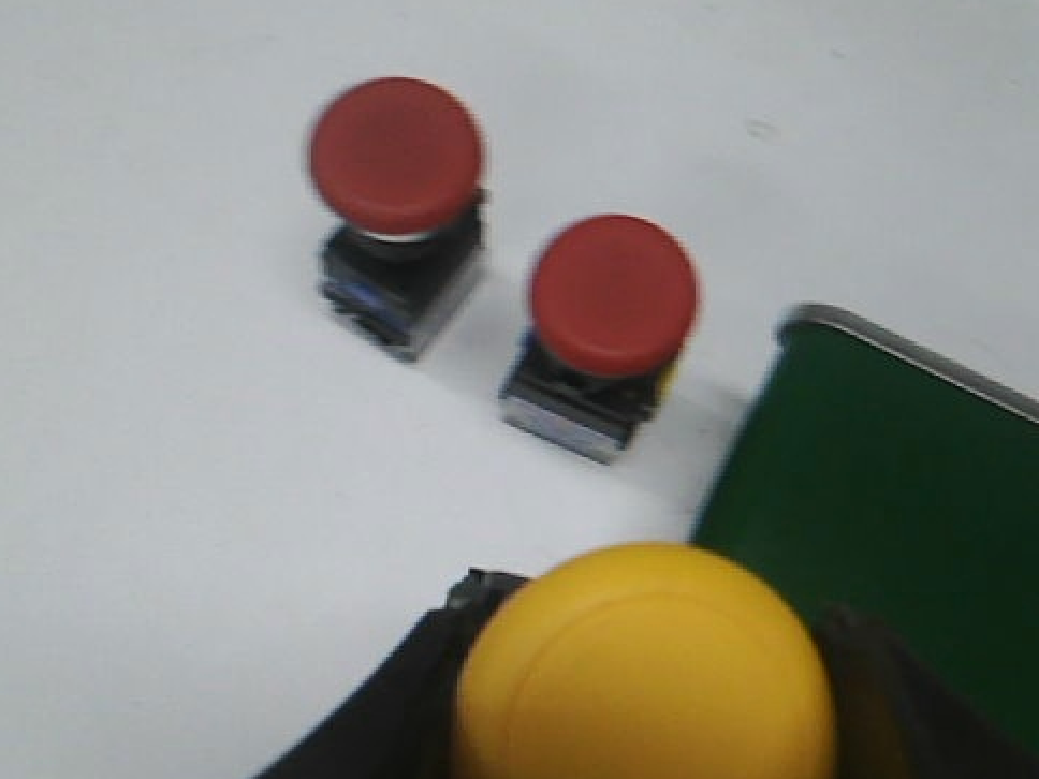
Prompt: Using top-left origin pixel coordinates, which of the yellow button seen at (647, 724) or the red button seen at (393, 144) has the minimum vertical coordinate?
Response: the red button

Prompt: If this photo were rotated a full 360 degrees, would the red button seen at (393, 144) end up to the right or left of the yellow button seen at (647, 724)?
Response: left

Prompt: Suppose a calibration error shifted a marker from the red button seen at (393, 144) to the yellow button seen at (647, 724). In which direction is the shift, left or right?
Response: right

